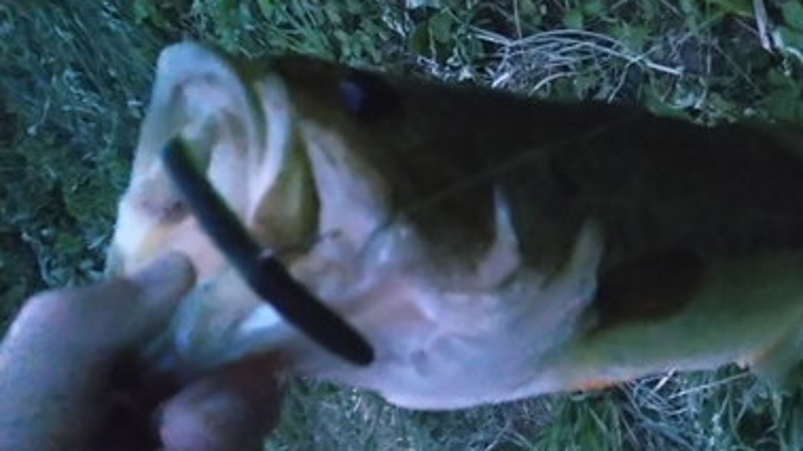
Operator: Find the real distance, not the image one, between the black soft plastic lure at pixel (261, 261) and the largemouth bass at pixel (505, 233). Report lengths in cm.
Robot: 10.1 centimetres or so.
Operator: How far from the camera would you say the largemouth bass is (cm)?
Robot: About 69.1 centimetres from the camera.
